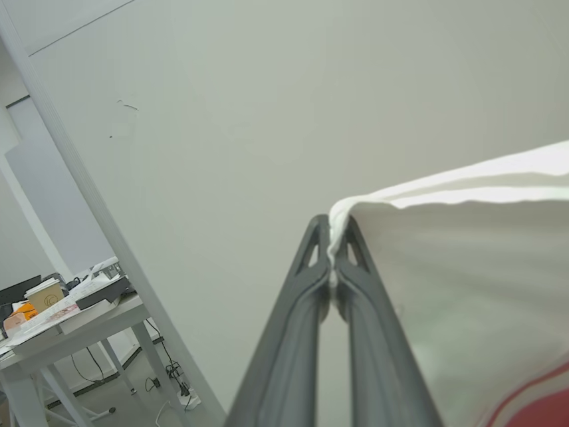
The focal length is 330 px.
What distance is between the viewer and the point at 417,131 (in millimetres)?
484

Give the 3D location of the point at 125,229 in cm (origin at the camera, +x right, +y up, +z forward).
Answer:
(-24.7, -2.4, 53.5)

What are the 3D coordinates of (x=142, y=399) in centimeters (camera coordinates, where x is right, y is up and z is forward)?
(-82.6, -108.8, 199.1)

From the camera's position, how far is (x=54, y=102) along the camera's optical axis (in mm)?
502

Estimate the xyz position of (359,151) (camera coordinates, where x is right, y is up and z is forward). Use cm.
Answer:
(11.8, 9.8, 50.0)

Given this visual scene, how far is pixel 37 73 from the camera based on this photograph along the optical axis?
0.493 metres

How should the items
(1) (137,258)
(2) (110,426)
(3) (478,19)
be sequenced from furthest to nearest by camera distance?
1. (2) (110,426)
2. (1) (137,258)
3. (3) (478,19)

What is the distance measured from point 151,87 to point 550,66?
61.0 centimetres

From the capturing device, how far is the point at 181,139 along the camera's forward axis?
0.509 metres

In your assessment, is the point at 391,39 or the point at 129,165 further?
the point at 129,165

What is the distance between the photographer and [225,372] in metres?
0.603

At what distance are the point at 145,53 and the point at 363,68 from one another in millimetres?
321

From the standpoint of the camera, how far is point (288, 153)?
0.507m

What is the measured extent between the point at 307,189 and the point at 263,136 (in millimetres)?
107

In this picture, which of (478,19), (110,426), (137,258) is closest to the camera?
(478,19)

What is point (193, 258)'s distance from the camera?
55.2 centimetres

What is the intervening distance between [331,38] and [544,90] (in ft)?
1.125

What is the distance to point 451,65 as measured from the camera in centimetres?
45.7

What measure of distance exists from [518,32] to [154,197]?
612 mm

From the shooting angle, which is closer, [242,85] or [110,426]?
[242,85]

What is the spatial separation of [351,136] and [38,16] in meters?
0.487

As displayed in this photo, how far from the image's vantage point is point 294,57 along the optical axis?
472 millimetres

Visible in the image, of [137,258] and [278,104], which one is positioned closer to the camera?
[278,104]
